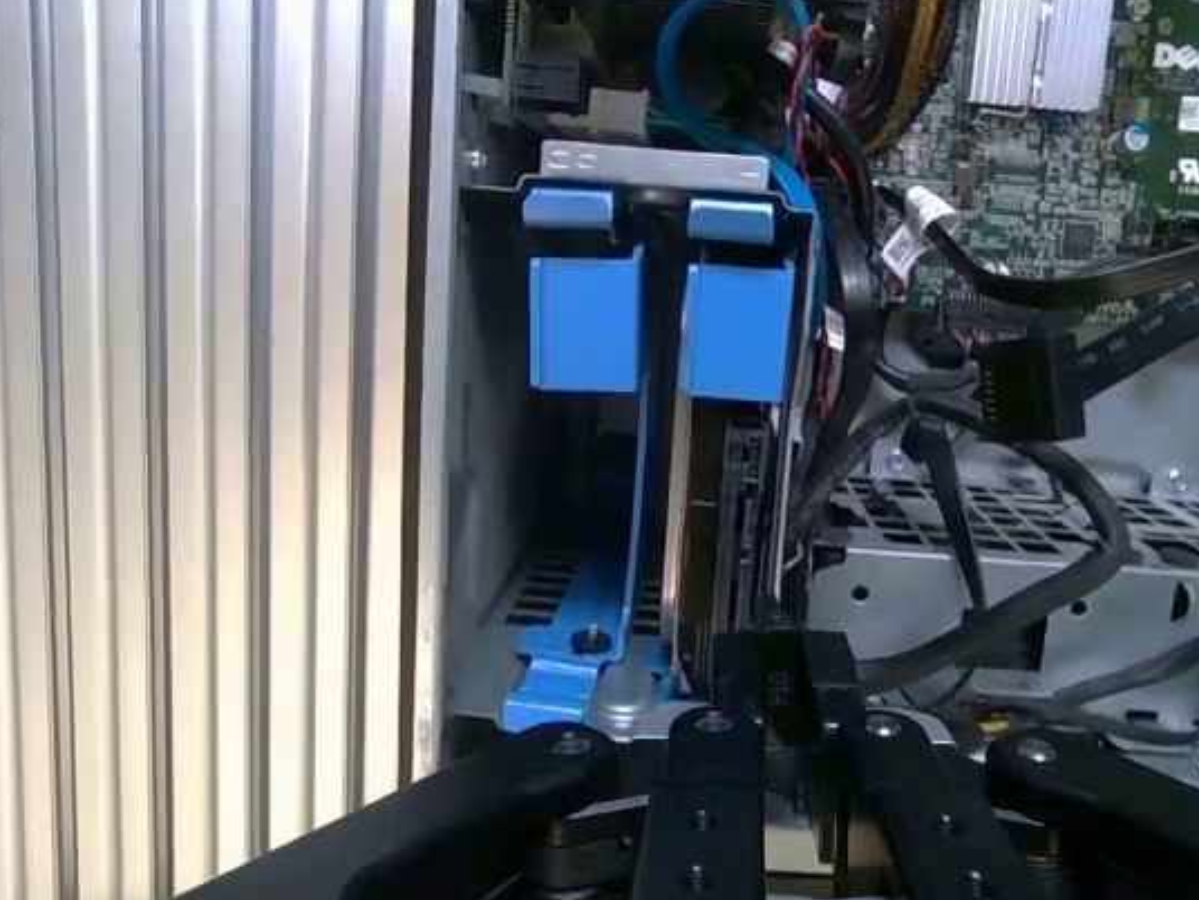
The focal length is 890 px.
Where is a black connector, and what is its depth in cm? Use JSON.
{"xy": [1030, 383], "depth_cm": 11.7}
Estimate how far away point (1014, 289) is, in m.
0.191
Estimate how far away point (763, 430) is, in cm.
18.2
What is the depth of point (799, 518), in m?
0.208
